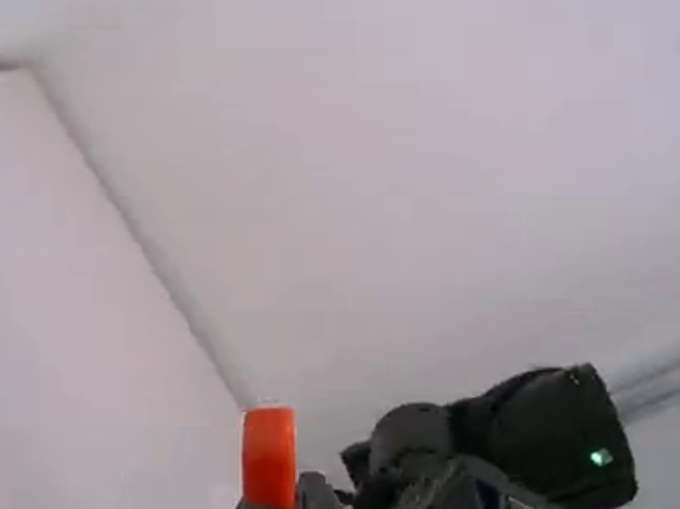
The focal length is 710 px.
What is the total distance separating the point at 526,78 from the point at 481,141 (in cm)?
9.2

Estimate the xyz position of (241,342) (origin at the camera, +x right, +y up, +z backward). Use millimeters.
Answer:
(-143, -128, -1010)

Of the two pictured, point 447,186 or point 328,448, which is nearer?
point 447,186

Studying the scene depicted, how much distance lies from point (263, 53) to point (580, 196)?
0.443 meters

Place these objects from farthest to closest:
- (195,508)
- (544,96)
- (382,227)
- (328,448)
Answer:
(328,448) → (382,227) → (544,96) → (195,508)

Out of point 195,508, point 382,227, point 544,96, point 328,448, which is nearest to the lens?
point 195,508

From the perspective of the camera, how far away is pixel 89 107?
93.7cm

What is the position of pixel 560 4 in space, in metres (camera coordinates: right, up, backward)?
(0.259, 0.296, -0.854)

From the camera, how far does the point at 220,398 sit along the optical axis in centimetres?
99.1

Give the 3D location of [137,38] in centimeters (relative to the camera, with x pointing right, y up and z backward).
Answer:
(-26.6, 28.4, -90.5)

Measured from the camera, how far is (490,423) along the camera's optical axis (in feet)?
1.146

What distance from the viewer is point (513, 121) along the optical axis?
89.6 centimetres

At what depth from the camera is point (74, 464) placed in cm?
63.3

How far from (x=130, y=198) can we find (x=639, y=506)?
82.5cm

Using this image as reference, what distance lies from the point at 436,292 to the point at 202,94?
0.410m

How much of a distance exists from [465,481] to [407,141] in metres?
0.707

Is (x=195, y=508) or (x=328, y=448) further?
(x=328, y=448)

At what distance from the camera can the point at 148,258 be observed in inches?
38.84

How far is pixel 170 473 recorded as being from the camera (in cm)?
77.5

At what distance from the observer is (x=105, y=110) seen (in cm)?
93.7

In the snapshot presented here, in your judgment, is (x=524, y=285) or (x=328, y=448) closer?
(x=524, y=285)

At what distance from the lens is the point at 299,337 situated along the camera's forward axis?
1.000 meters

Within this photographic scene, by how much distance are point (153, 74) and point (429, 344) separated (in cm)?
52.4
